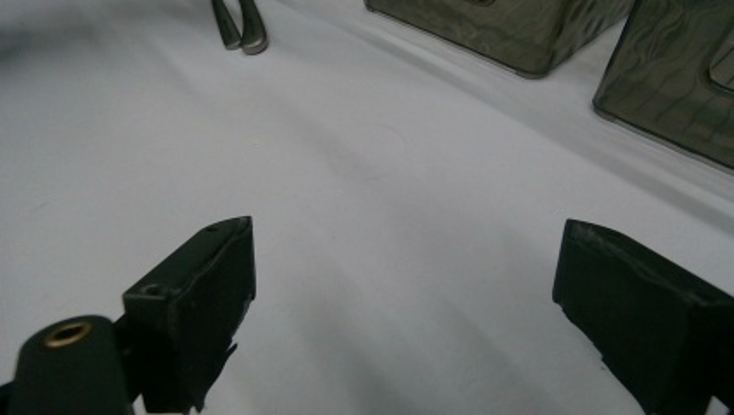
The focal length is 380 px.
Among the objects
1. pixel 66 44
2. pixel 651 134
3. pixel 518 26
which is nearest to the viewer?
pixel 651 134

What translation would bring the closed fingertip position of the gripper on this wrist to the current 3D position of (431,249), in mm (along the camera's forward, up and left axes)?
(34, -10, -16)

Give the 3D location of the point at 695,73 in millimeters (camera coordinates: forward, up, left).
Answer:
(145, 52, -127)

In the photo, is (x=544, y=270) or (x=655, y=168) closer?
(x=544, y=270)

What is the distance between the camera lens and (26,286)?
15.8cm

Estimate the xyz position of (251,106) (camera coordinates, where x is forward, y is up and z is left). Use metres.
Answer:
(0.216, 0.058, 0.066)

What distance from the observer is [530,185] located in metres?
0.159

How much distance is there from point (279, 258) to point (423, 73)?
13.5 cm

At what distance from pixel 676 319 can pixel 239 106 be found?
21.4 cm

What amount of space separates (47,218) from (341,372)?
0.542 feet

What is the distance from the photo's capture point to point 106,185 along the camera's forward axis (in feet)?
0.624

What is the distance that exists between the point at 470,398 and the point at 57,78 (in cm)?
32.6

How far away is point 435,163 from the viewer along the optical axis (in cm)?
17.3

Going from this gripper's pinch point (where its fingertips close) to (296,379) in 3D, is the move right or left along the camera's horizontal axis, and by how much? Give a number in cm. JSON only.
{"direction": "left", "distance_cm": 3.2}

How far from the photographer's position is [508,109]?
0.190 metres

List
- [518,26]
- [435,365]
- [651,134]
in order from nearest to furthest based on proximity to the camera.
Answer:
[435,365] → [651,134] → [518,26]

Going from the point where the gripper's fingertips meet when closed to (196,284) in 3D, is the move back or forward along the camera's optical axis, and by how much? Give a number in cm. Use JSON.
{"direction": "back", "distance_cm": 4.9}

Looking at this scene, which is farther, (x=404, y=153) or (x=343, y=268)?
(x=404, y=153)

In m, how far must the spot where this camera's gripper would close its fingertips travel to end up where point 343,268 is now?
0.041

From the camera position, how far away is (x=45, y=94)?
0.252 meters

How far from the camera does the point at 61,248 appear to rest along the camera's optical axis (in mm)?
168

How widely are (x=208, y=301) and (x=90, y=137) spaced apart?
0.682ft

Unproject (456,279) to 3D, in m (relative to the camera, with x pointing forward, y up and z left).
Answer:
(0.138, -0.026, -0.033)

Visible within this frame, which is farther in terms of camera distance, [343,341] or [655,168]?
[655,168]

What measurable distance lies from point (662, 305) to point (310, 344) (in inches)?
3.94

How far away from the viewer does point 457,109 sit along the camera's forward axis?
19.3 cm

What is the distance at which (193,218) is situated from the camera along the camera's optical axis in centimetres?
17.0
